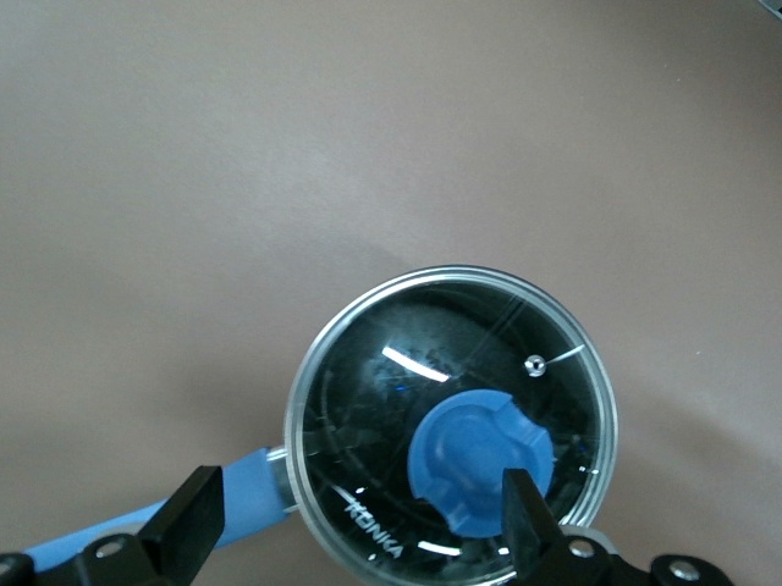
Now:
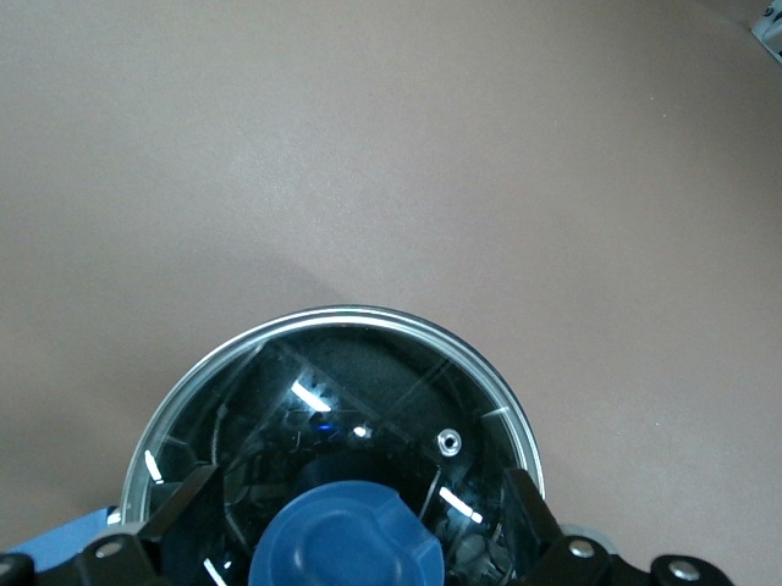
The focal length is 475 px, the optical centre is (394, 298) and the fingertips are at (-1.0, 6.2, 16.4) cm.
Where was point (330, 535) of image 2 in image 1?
[461, 434]
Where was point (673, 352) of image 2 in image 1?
[707, 288]
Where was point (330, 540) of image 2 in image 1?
[462, 437]
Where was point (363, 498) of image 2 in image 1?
[482, 404]
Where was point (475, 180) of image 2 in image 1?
[518, 156]
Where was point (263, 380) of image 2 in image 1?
[371, 340]
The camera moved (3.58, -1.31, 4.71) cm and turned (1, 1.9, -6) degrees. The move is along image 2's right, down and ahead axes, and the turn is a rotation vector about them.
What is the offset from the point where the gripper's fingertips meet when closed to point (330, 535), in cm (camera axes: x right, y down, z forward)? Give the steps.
In image 1: (461, 434)
Lens distortion: small
Without the rotation = (461, 434) rotated by (-1, -1.9, 6) degrees = (430, 448)
Disparity in x = 430 − 330 = 100 px
Pixels from centre = 430 − 394 = 36 px
Depth = (focal length × move right − pixels from centre × move ahead) / disparity = (475 × 3.58 − 36 × 4.71) / 100 = (1700.5 − 169.56) / 100 = 1530.94 / 100 = 15.3 cm
Right of the camera = (x − centre x) × depth / focal length = (330 − 394) × 15.3 / 475 = -2.1 cm
Down from the camera = (y − centre y) × depth / focal length = (535 − 298) × 15.3 / 475 = 7.6 cm
Offset = (right, down, depth) − fingertips = (-2.1, 7.6, 15.3) − (-1.0, 6.2, 16.4) = (-1.1, 1.4, -1.1) cm
Would the fingertips close on that exact spot? maybe
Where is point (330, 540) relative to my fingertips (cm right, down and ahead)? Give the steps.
In image 1: (462, 437)
Lens distortion: small
Without the rotation = (462, 437) rotated by (-1, -1.9, 6) degrees = (431, 451)
Disparity in x = 431 − 330 = 101 px
Pixels from centre = 431 − 394 = 37 px
Depth = (focal length × move right − pixels from centre × move ahead) / disparity = (475 × 3.58 − 37 × 4.71) / 101 = (1700.5 − 174.27) / 101 = 1526.23 / 101 = 15.1 cm
Right of the camera = (x − centre x) × depth / focal length = (330 − 394) × 15.1 / 475 = -2.0 cm
Down from the camera = (y − centre y) × depth / focal length = (540 − 298) × 15.1 / 475 = 7.7 cm
Offset = (right, down, depth) − fingertips = (-2.0, 7.7, 15.1) − (-1.0, 6.2, 16.4) = (-1.0, 1.5, -1.3) cm
Would the fingertips close on that exact spot? maybe
